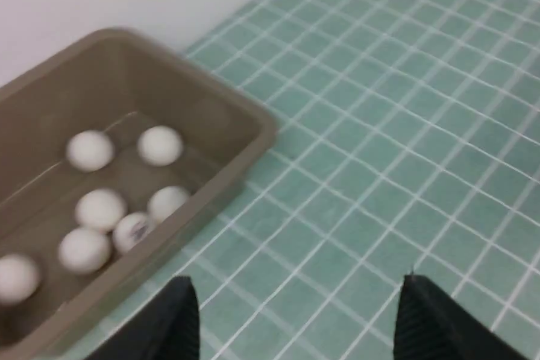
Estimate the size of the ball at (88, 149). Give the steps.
Real size ≈ 3.8 cm
Opposite edges: (80, 132), (98, 169)
Size in pixels = √((98 - 80)² + (169 - 132)²) = 41 px
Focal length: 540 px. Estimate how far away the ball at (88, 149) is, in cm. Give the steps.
Depth = focal length · real size / size in pixels = 540 · 3.8 / 41 = 50.0 cm
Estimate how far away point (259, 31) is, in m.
0.646
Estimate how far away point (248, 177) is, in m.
0.506
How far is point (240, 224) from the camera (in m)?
0.473
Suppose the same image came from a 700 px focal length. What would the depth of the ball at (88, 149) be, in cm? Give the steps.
Depth = focal length · real size / size in pixels = 700 · 3.8 / 41 = 64.9 cm
